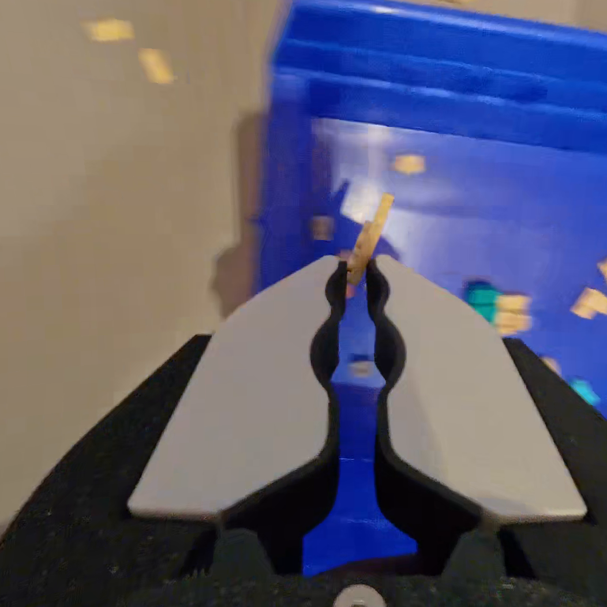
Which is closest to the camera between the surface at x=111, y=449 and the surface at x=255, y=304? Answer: The surface at x=111, y=449
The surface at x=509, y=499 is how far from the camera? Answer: 6.3 cm
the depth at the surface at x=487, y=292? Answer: 23.0 cm
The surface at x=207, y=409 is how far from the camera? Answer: 8.1 cm
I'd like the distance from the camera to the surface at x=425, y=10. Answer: 12.9 cm
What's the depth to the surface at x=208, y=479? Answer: 7.0 cm
